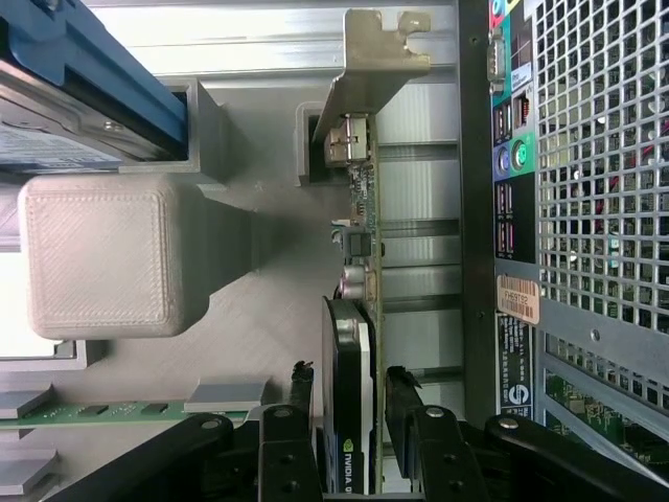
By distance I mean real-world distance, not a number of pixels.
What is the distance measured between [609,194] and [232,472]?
12.8 centimetres

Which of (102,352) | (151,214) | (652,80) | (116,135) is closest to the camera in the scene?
(151,214)

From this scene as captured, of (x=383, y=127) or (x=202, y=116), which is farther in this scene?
(x=383, y=127)

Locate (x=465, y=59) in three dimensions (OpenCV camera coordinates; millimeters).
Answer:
(62, -93, 193)

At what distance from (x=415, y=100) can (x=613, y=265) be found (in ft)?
0.423

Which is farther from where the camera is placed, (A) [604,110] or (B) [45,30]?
(A) [604,110]

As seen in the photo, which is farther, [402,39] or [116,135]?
[116,135]

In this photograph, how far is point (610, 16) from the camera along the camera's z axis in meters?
0.117

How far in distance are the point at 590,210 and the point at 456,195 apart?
87 millimetres

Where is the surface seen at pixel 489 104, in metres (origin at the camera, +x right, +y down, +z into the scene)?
(0.074, -0.072, 0.193)

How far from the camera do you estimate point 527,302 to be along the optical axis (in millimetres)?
172

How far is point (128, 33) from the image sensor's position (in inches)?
8.11

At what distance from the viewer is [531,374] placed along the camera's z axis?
20.4cm

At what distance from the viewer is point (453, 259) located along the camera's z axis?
21.7 cm

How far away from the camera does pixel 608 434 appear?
207 millimetres

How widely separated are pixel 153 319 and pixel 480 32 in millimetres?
194

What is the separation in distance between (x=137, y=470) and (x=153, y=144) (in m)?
0.108

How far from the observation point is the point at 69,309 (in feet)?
0.225

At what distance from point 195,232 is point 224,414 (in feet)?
0.453

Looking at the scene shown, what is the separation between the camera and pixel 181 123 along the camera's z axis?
0.533ft

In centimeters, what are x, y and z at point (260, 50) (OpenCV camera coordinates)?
(-3.7, -10.4, 20.8)

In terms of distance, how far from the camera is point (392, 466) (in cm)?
22.3

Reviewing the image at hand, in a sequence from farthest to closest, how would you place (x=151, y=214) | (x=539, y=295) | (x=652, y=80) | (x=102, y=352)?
(x=102, y=352) → (x=539, y=295) → (x=652, y=80) → (x=151, y=214)
